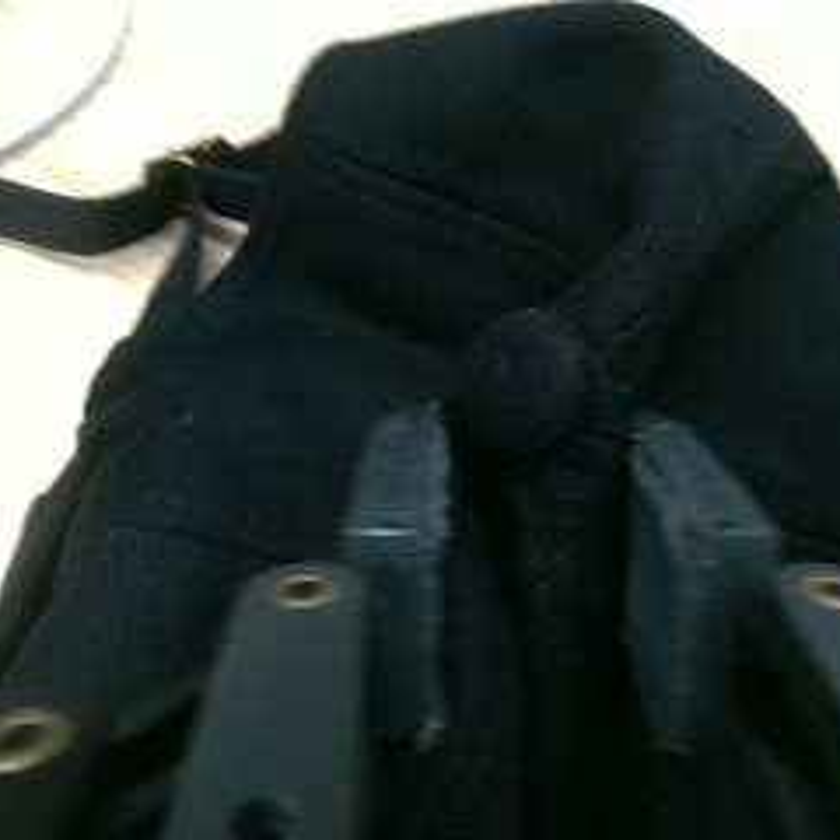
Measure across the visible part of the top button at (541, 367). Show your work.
Physical span ≈ 1.7 cm
Opposite edges: (480, 429), (576, 333)
Apparent span = sqrt((576 - 480)^2 + (429 - 333)^2) = 136 px
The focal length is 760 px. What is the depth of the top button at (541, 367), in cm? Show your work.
Distance = focal length * physical span / apparent span = 760 * 1.7 / 136 = 9.5 cm
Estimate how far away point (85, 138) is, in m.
0.214
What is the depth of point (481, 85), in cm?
12.8
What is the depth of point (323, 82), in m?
0.134
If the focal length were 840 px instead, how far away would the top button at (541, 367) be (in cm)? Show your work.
Distance = focal length * physical span / apparent span = 840 * 1.7 / 136 = 10.5 cm
